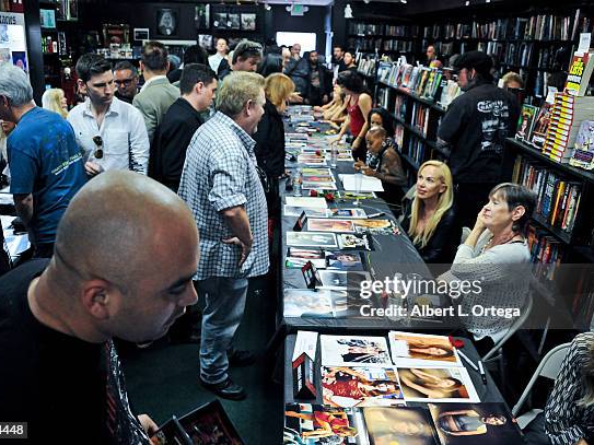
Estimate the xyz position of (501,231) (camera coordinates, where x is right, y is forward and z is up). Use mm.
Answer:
(985, 2487, -42)

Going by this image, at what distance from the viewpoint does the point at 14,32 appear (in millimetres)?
5385

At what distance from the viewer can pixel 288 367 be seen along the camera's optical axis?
1772mm

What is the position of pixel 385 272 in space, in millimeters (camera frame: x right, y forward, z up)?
(413, 2398, -235)

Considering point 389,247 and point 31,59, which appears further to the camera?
point 31,59

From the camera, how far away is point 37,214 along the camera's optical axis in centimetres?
247

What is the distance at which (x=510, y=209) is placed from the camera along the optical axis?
2.44 metres

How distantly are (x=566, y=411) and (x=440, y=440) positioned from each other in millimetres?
550

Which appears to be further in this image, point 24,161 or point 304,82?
point 304,82

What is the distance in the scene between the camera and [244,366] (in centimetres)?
293

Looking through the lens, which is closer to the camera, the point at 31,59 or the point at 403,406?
the point at 403,406

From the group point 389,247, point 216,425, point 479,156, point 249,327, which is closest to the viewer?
point 216,425

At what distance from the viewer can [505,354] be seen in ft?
9.55

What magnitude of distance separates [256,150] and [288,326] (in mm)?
1864

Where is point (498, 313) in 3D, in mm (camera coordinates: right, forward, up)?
(960, 2463, -433)

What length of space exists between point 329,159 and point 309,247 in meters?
2.21

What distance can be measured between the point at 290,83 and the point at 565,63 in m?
4.27

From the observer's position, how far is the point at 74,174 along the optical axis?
8.30ft

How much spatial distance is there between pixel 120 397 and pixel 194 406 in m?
1.64

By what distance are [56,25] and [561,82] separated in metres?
7.09

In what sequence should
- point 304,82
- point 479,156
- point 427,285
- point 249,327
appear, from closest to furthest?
point 427,285 < point 249,327 < point 479,156 < point 304,82

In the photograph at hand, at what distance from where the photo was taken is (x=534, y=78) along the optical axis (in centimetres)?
739

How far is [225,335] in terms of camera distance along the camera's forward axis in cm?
252
